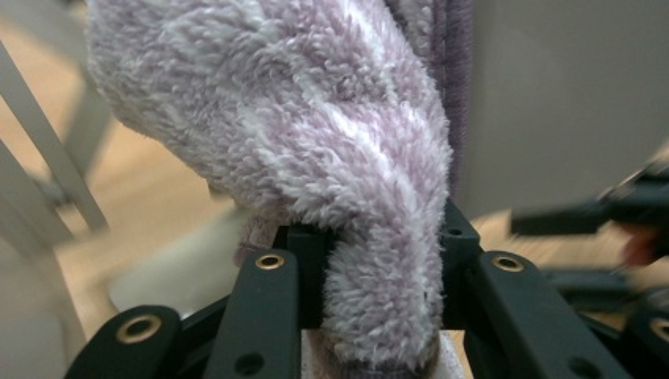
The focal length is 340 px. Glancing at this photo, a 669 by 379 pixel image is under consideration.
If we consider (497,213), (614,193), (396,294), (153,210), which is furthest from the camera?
(497,213)

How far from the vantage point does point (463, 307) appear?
3.04 inches

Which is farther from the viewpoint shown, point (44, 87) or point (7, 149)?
point (44, 87)

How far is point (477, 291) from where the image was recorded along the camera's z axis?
0.228 ft

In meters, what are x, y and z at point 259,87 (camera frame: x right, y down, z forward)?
(-0.018, -0.024, 0.080)

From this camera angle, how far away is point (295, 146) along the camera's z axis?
0.08m

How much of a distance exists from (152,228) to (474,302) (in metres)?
0.17

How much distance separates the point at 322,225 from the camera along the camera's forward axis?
79 mm

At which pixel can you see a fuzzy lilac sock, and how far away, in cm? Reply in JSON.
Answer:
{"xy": [316, 158], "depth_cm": 7.6}

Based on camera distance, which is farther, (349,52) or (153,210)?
(153,210)

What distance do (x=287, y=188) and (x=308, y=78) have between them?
0.03 metres

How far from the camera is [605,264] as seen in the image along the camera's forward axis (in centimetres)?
21.8

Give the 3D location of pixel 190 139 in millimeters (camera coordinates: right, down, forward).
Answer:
(-36, -12, 84)

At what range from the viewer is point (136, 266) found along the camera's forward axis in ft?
0.56

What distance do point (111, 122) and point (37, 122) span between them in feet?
0.14

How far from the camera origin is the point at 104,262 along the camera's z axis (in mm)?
168

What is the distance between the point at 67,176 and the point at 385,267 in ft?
0.69

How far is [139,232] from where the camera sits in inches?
7.17
